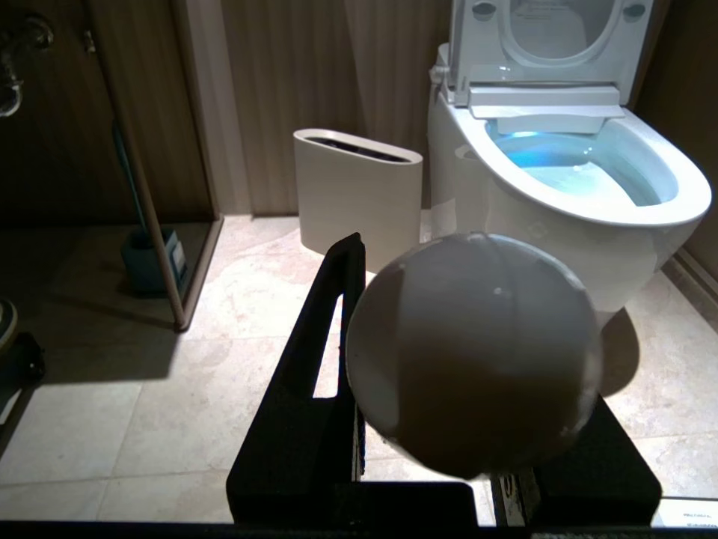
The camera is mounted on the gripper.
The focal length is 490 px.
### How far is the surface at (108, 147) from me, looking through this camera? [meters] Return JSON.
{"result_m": 1.285}

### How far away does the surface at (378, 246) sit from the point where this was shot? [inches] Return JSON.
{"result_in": 46.2}

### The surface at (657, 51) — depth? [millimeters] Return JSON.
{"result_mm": 1225}

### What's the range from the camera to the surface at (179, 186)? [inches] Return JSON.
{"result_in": 53.6}

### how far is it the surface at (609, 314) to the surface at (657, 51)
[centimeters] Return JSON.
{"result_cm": 78.9}

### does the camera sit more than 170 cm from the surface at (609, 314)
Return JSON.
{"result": false}

